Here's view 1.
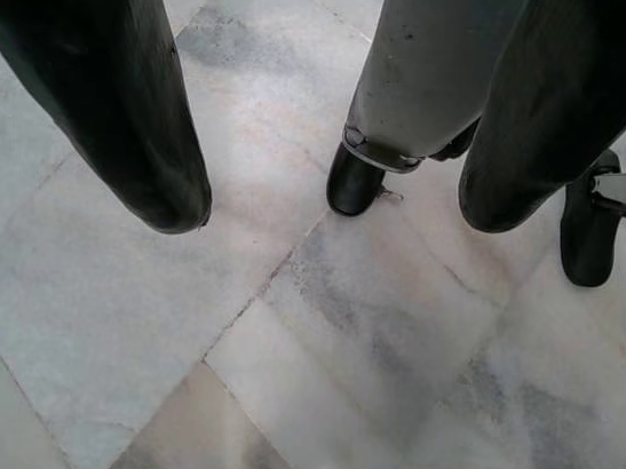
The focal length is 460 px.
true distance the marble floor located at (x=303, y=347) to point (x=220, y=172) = 25.9 centimetres
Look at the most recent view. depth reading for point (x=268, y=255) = 61.1 centimetres
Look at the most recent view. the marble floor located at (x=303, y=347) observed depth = 60.0 centimetres
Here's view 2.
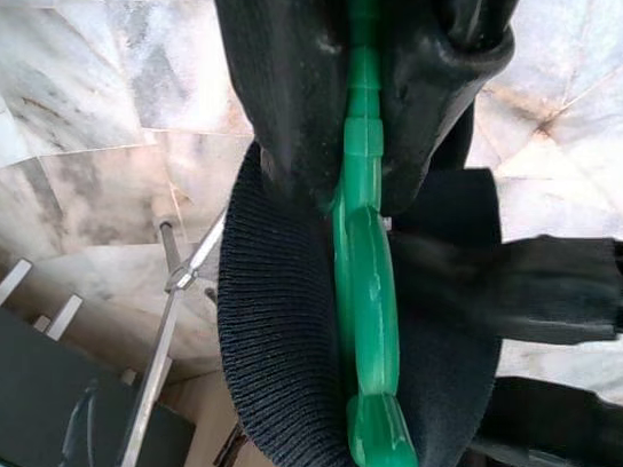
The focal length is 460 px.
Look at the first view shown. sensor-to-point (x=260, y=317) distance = 60.4 centimetres
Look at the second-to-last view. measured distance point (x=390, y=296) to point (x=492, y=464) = 26.1 centimetres
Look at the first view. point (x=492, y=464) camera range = 58.4 centimetres
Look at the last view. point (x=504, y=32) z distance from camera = 6.2 centimetres
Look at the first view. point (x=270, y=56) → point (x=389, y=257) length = 31.7 centimetres
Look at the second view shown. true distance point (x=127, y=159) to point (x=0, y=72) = 30.0 centimetres
